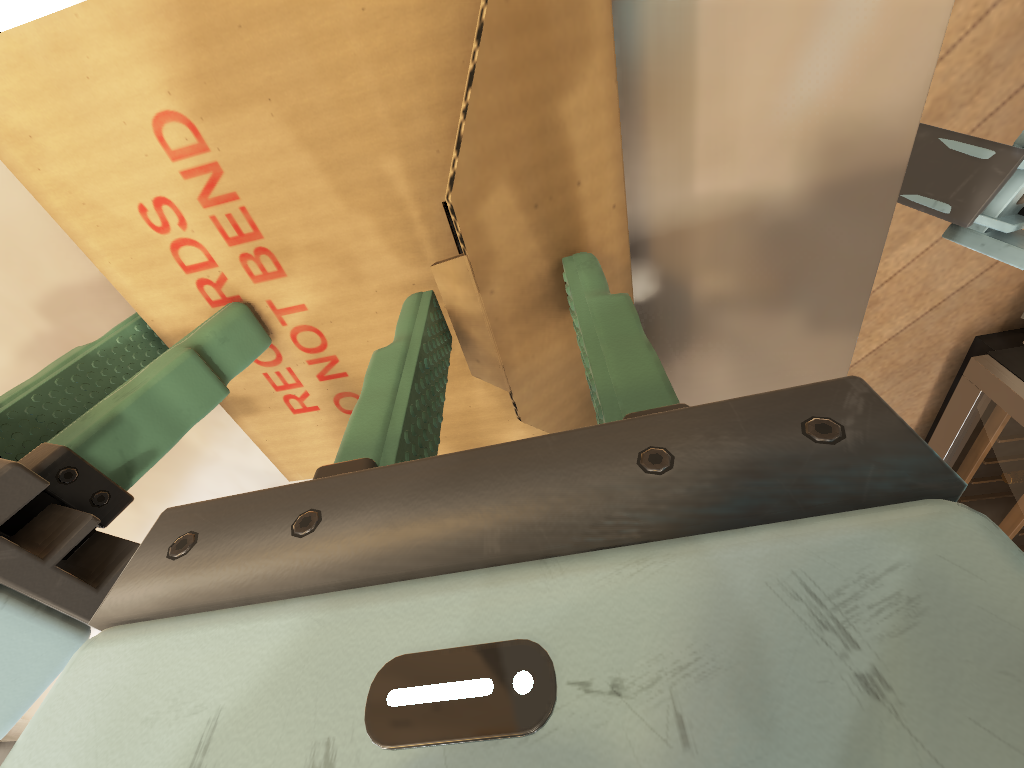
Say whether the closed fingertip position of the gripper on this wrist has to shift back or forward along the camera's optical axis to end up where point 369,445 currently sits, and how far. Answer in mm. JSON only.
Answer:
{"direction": "back", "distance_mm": 55}

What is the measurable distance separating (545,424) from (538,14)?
0.121 meters

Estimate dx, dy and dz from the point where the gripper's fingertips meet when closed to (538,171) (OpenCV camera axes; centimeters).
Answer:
(1.0, -3.0, -2.7)

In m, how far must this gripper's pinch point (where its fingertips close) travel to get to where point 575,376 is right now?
0.041

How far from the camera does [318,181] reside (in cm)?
14.9

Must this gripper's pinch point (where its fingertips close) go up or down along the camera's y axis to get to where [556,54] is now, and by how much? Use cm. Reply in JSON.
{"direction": "up", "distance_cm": 5.4}

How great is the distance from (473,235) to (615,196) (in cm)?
5.4

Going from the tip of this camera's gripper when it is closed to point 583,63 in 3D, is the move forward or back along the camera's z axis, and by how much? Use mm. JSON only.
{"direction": "back", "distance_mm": 32}

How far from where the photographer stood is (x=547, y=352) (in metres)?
0.155

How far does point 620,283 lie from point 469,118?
7.9 centimetres

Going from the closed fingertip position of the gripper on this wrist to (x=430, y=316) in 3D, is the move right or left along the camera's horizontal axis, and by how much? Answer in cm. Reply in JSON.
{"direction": "left", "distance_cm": 2.2}

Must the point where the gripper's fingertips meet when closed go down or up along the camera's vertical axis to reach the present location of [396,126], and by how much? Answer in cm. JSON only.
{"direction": "up", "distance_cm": 5.0}

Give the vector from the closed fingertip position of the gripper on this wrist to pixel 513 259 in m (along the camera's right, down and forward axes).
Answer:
(0.003, -0.008, -0.019)

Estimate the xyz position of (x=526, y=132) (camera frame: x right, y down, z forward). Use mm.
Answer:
(4, -65, 117)

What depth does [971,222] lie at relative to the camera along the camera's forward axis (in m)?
0.407

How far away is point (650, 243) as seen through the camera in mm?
191

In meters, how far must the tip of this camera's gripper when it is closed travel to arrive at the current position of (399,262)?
0.045

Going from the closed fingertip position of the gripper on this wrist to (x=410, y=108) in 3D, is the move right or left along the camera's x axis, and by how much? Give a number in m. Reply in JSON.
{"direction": "left", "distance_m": 0.027}

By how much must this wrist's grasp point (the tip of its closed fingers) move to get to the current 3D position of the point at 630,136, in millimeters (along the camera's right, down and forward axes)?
(46, -62, 15)

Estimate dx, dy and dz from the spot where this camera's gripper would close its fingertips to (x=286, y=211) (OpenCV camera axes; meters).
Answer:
(-0.075, -0.031, 0.005)
